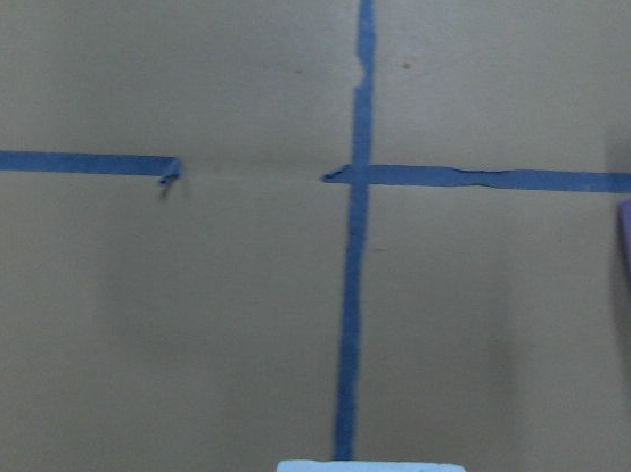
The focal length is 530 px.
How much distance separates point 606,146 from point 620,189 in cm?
2.3

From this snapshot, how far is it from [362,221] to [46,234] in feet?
0.506

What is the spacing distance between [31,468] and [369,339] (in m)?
0.168

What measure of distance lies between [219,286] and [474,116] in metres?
0.152

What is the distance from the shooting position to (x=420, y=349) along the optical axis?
0.249 m

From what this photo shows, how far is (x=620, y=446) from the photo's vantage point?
0.243m

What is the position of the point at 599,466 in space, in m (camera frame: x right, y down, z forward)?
(0.132, 0.107, 0.242)

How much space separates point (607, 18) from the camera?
27.2 cm

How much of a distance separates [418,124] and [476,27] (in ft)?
0.198

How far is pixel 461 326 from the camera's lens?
0.250 m

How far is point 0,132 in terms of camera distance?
0.865 ft

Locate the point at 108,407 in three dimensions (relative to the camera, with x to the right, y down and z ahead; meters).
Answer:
(-0.097, 0.081, 0.246)

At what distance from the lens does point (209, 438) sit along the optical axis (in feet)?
0.800

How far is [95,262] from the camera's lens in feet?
0.835

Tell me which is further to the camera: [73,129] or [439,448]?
[73,129]

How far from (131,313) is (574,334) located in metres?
0.212

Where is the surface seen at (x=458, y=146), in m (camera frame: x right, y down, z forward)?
(0.071, -0.045, 0.262)

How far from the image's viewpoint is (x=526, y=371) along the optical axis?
9.74 inches

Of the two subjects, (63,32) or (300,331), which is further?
(63,32)

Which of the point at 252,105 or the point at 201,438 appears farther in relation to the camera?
the point at 252,105

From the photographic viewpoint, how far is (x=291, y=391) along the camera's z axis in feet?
0.808
